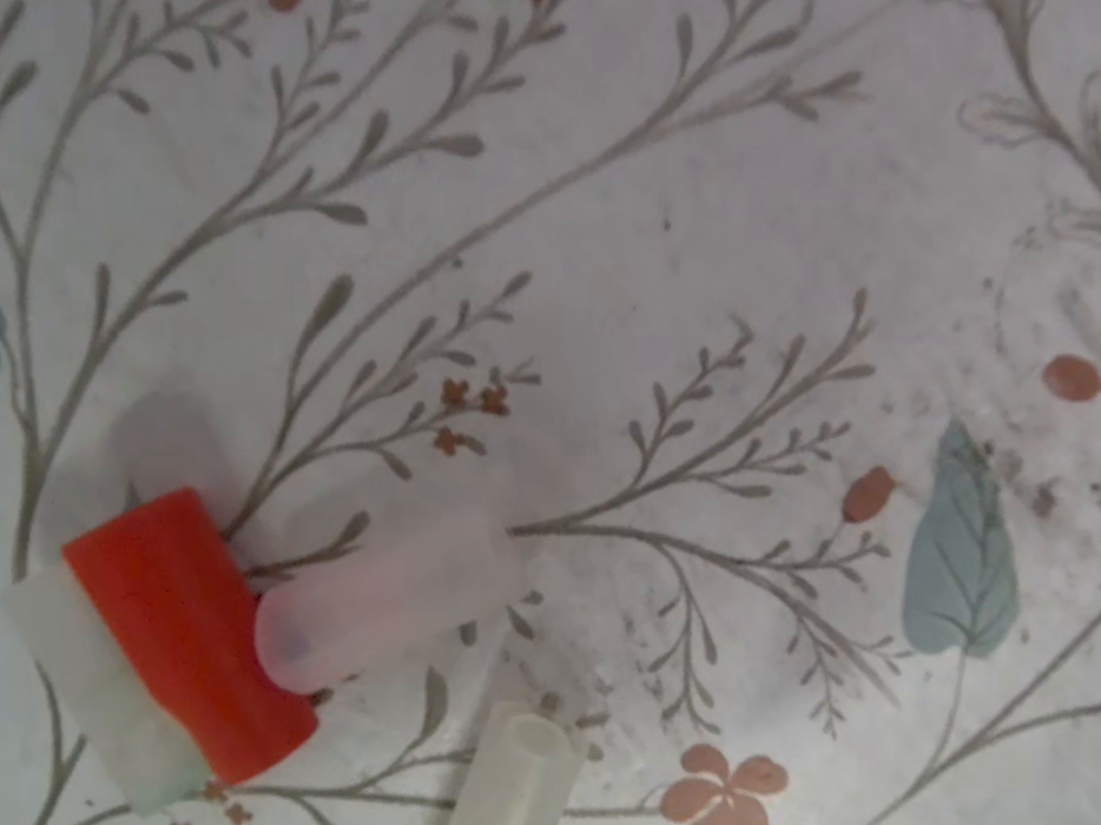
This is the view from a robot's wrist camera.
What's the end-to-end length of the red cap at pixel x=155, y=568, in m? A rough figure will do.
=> approx. 0.04 m
